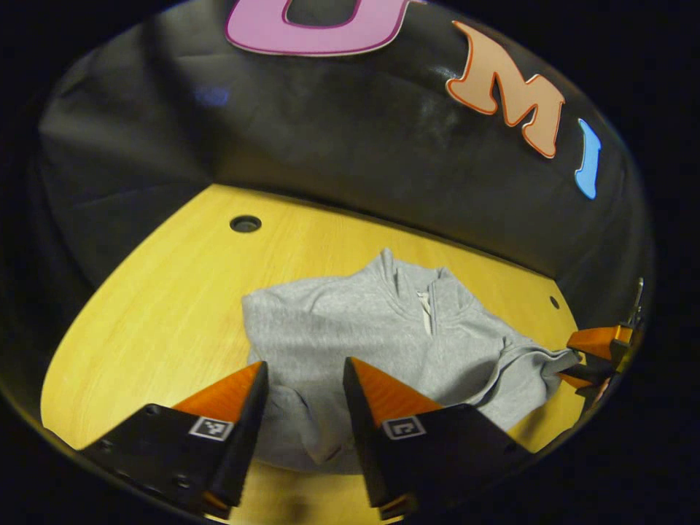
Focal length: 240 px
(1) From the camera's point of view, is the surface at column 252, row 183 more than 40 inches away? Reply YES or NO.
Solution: NO.
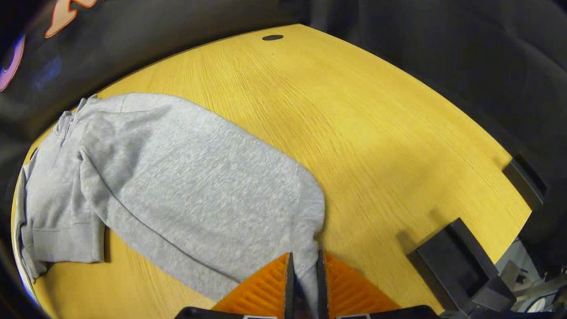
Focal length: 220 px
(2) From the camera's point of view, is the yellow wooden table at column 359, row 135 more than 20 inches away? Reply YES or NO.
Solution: NO.
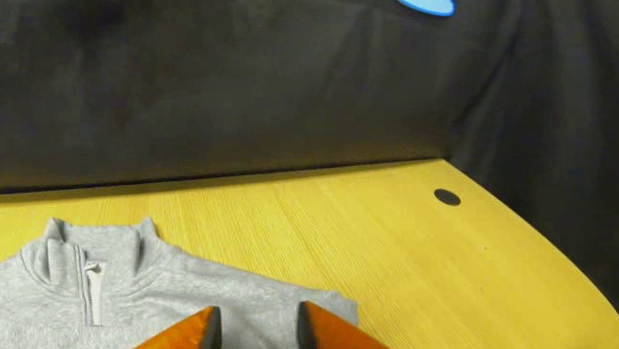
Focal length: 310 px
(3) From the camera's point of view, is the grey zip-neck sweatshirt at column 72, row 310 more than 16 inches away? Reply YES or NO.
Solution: NO.
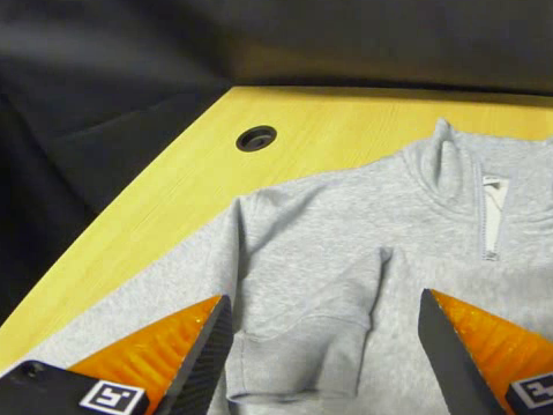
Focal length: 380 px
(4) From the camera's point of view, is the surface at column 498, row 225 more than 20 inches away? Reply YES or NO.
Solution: NO.
